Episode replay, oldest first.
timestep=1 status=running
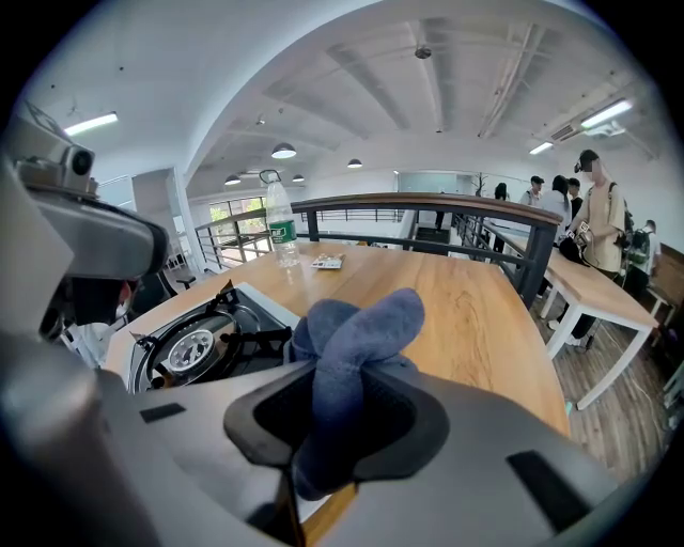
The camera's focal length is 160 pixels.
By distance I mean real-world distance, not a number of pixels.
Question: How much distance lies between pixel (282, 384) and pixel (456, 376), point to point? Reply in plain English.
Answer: Best guess: 22.7 cm.

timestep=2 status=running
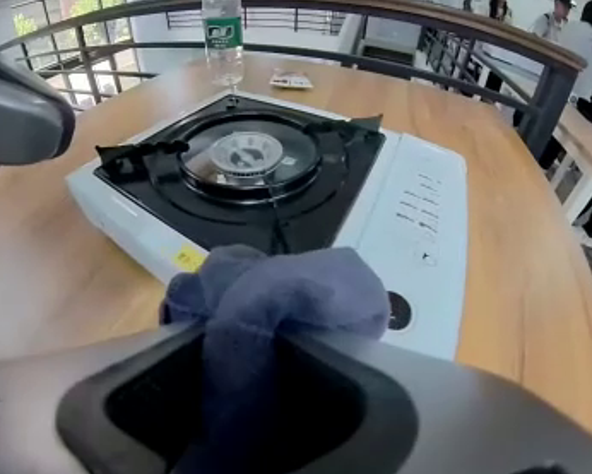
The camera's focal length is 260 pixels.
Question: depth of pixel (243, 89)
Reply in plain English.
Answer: The depth is 52.7 cm.

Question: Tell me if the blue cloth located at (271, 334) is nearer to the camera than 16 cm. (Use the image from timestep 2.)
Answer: Yes.

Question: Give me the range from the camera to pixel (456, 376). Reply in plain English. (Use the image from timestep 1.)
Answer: About 17.2 cm from the camera.

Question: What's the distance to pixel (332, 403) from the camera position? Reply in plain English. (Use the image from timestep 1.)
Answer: About 8.3 cm.

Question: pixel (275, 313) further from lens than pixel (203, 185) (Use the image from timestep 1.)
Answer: No.

